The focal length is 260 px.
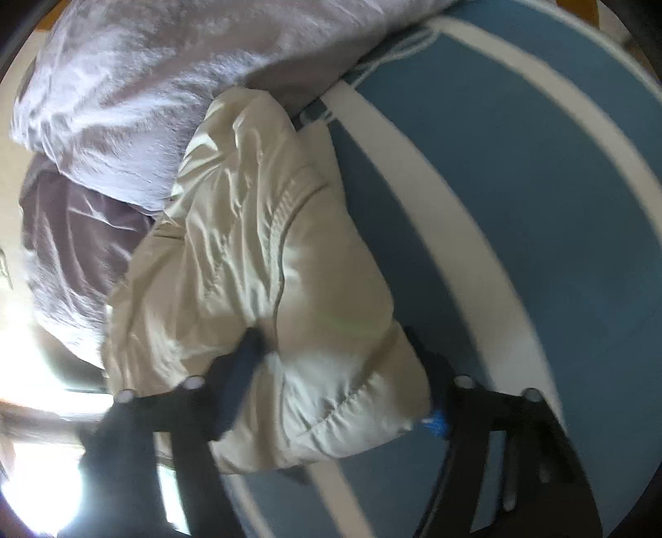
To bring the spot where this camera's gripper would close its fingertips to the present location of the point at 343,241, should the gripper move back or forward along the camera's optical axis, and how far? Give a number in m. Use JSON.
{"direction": "back", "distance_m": 0.036}

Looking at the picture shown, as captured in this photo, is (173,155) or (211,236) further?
(173,155)

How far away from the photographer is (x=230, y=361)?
0.286ft

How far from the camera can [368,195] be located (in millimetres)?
148

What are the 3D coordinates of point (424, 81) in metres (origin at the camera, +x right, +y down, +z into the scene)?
(0.066, -0.133, 0.134)

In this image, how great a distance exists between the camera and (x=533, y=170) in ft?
0.303

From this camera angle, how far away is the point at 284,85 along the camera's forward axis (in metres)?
0.164

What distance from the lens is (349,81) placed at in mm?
173

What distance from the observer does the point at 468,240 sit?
4.38 inches

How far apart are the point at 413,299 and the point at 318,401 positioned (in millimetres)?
71

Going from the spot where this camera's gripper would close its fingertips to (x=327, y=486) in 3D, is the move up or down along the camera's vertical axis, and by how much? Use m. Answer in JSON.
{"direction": "down", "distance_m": 0.112}

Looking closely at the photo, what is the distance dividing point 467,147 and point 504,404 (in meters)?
0.127

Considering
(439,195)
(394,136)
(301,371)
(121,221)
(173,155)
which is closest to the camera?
(301,371)

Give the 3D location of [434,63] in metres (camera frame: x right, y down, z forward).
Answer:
(0.077, -0.154, 0.130)

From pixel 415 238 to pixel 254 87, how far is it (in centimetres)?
16.7

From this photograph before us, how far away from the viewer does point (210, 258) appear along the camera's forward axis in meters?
0.130

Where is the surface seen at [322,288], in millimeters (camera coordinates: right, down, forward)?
(-3, 6, 85)

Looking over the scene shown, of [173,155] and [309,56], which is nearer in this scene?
[309,56]

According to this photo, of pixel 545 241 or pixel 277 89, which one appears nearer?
pixel 545 241

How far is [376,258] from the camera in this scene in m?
0.138

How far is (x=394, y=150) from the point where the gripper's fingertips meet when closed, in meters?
0.118

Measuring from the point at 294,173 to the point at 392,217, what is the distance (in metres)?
0.061

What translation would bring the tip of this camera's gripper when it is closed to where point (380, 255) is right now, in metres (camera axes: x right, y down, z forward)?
(0.026, -0.044, 0.008)

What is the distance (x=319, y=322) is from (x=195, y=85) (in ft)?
0.632

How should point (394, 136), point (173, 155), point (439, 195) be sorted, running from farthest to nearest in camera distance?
point (173, 155) > point (394, 136) > point (439, 195)

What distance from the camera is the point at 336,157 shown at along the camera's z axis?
0.547ft

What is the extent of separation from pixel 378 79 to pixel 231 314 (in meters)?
0.197
